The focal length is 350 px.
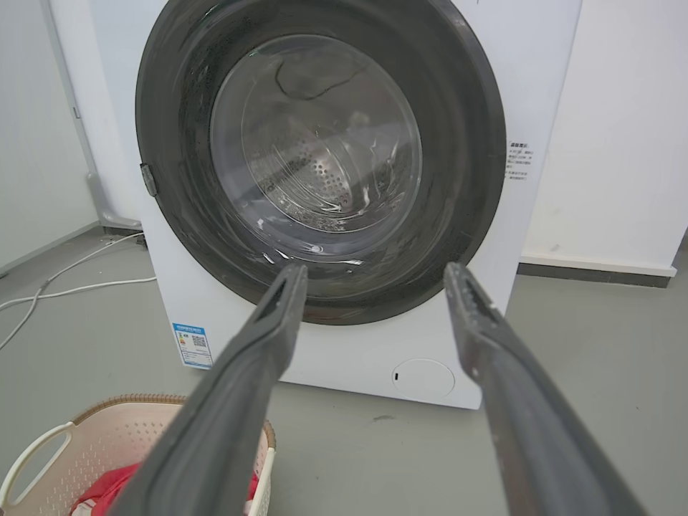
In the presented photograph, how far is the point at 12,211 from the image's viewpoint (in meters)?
1.102

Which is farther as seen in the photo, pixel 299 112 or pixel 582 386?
pixel 582 386

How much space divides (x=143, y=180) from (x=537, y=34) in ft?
1.812

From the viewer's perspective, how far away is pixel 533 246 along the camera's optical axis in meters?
1.091

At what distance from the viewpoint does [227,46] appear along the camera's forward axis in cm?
44.1

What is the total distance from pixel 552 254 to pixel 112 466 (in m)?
1.216

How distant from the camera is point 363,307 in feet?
1.787

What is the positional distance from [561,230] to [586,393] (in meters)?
0.514

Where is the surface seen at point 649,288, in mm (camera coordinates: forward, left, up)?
(1076, -1010, -101)

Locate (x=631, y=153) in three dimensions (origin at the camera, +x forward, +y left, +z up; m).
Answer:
(0.895, -0.791, 0.288)

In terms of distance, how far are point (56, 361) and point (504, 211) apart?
1.030 metres

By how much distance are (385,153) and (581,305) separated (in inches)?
35.21

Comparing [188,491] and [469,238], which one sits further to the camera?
[469,238]

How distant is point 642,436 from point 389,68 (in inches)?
32.66

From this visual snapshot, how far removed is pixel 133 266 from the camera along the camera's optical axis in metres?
1.264

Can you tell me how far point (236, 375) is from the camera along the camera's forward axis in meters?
0.078

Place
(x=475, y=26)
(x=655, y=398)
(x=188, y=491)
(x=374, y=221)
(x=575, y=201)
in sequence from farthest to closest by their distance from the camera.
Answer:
1. (x=575, y=201)
2. (x=655, y=398)
3. (x=374, y=221)
4. (x=475, y=26)
5. (x=188, y=491)

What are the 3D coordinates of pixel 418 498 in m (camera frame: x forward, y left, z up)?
(0.572, -0.123, -0.399)

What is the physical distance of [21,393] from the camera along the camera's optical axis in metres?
0.771

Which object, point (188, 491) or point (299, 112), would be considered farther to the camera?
point (299, 112)

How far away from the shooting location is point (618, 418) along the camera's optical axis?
0.682 meters

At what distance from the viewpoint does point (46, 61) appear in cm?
110.8

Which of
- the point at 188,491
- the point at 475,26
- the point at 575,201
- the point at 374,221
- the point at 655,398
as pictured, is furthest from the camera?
the point at 575,201
